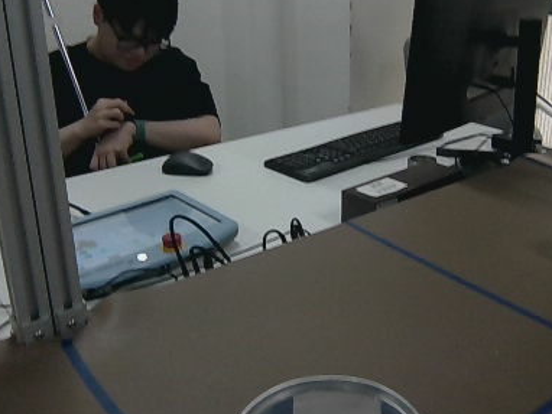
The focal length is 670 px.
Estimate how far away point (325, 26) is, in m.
2.587
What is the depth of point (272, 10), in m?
2.744
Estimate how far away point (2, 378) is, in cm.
61.0
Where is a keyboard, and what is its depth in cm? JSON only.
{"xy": [308, 165], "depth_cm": 140.6}
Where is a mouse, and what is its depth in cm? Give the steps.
Location: (184, 162)
Edges: (164, 163), (211, 163)
Apparent size = 211 - 164 = 47 px
Actual size: about 9.9 cm
Depth = focal length * actual size / apparent size = 670 * 9.9 / 47 = 141.1 cm
